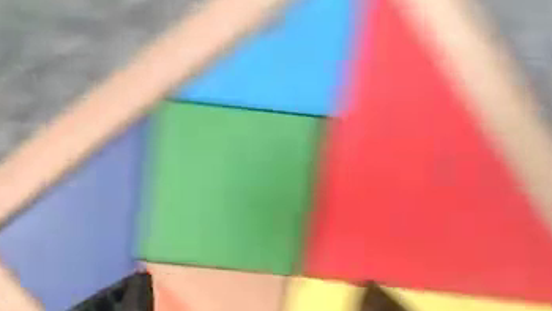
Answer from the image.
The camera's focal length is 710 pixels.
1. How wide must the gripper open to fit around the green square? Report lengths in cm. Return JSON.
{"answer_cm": 3.7}
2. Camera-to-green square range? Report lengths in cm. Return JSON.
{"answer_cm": 15.8}
